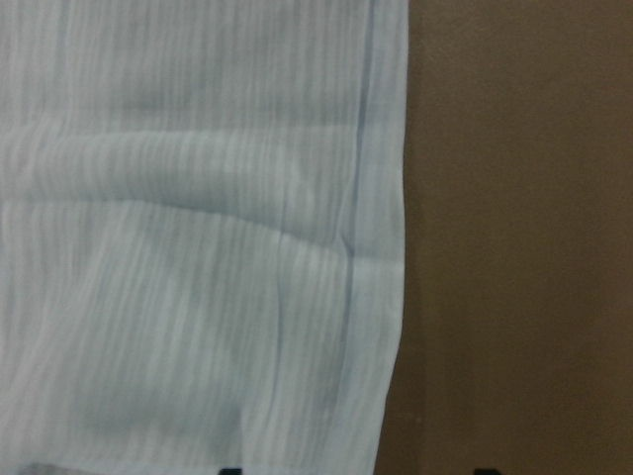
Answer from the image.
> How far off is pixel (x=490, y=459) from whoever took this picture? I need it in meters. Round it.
Roughly 0.15 m.
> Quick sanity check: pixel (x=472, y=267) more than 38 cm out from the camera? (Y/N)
N
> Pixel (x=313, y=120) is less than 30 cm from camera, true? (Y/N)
Y
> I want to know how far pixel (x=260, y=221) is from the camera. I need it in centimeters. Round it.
It's roughly 16 cm from the lens.
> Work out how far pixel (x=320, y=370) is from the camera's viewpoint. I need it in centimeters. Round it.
Its depth is about 16 cm.
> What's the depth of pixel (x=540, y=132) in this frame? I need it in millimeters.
Somewhere near 161 mm.
